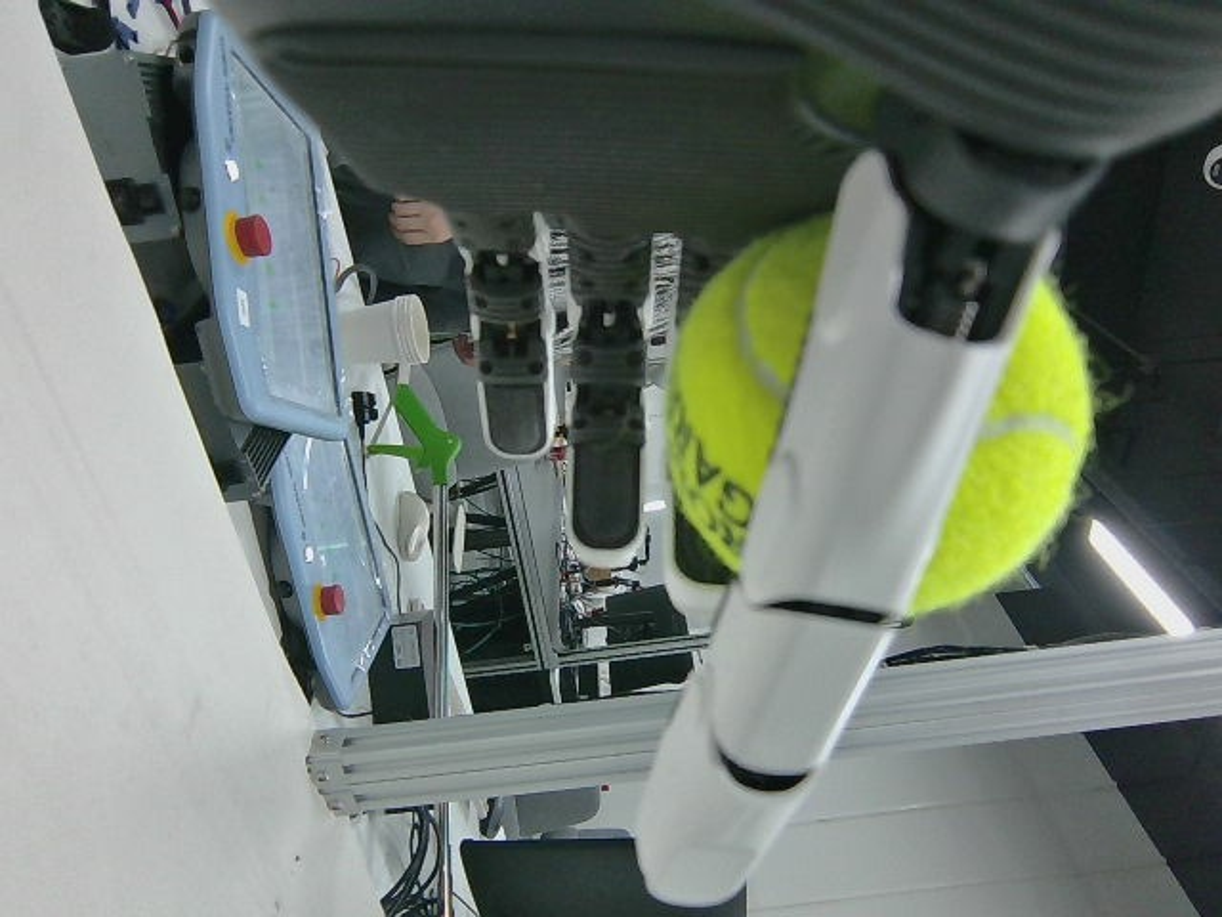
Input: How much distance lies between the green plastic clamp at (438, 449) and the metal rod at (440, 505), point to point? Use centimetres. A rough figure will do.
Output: 8
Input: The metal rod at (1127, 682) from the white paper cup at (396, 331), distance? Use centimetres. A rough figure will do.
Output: 77
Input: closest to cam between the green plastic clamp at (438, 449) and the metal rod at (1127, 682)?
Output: metal rod
